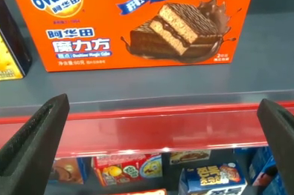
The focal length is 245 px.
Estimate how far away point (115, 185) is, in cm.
58.2
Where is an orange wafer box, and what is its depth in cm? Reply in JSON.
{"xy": [132, 24], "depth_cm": 19.8}
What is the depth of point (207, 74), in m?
0.226
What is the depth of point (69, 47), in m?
0.210
